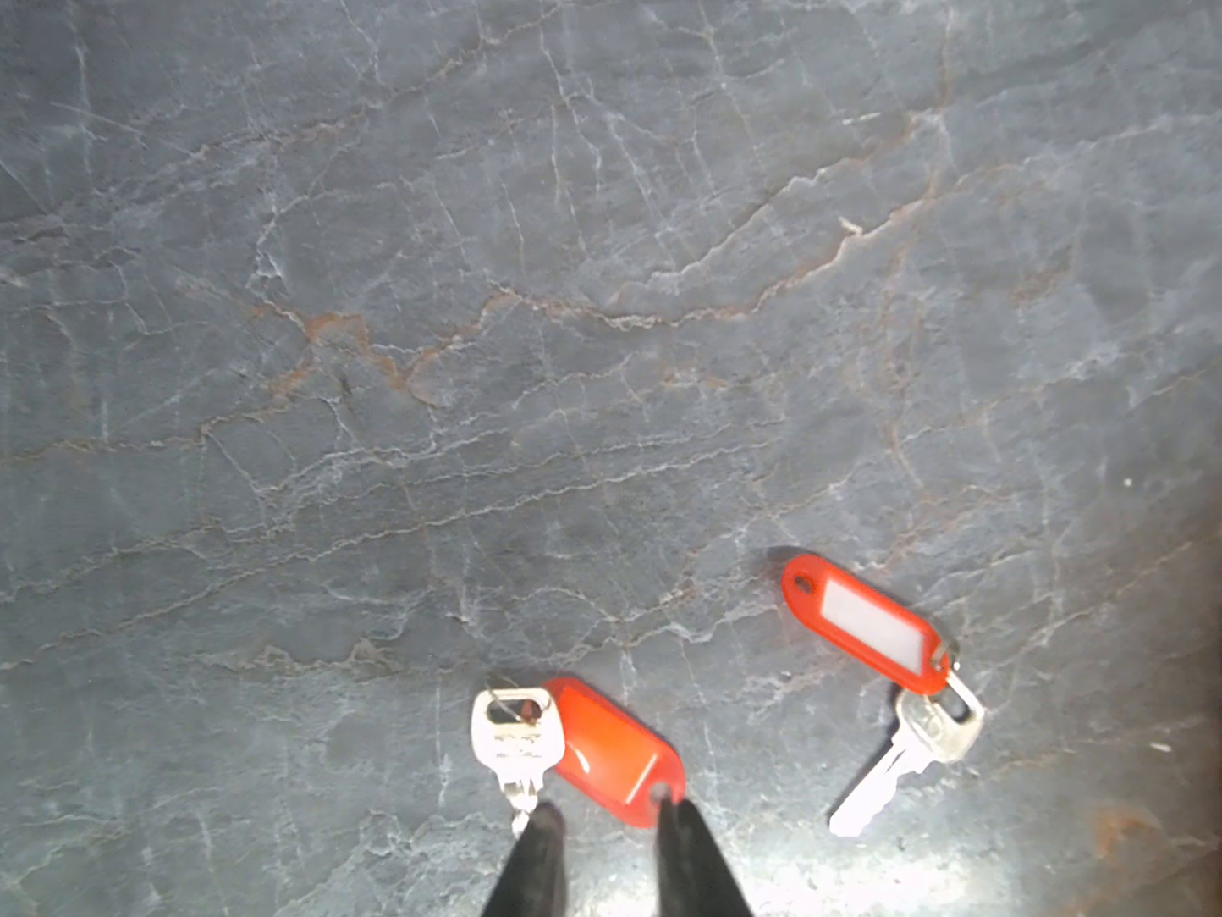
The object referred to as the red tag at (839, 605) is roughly five centimetres long.
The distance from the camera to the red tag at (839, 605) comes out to fifteen centimetres.
